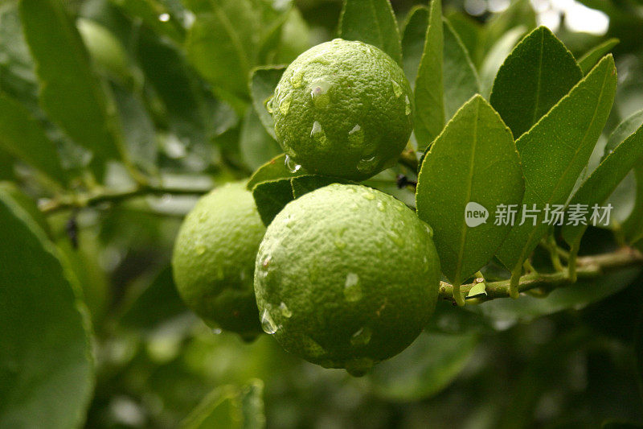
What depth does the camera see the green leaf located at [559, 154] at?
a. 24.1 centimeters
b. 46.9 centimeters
a
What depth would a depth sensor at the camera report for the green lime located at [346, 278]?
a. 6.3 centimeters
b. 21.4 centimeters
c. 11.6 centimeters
b
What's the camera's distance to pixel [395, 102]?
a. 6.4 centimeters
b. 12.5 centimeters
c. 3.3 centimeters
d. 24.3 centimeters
d
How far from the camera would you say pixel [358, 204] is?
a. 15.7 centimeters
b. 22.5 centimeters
b
